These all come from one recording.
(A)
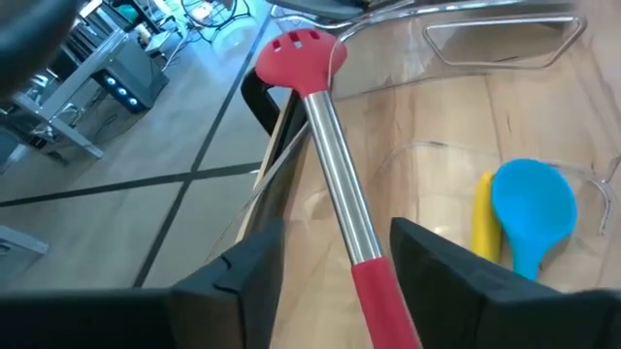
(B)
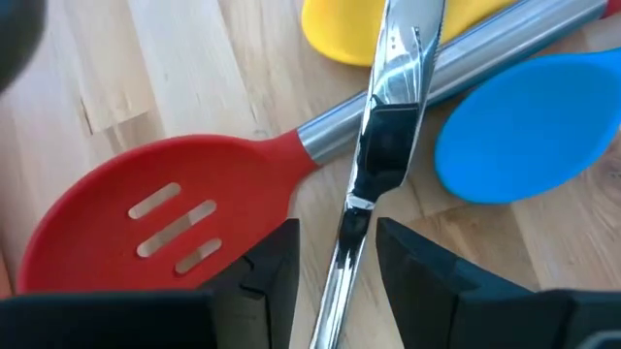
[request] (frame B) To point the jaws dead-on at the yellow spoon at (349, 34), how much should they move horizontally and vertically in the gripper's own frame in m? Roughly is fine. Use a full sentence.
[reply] Depth aside, aligning with the yellow spoon at (349, 34) needs a move of 0.00 m to the right and 0.07 m up.
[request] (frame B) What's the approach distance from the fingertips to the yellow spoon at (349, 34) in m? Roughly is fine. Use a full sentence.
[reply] Projected onto the approach axis, the distance from the fingertips to the yellow spoon at (349, 34) comes to 0.03 m.
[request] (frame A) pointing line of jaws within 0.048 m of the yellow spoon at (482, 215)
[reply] No
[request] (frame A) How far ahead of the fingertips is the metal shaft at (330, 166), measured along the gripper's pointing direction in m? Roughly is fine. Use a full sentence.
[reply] Along the tool axis, the metal shaft at (330, 166) sits beyond the tool tip by 0.08 m.
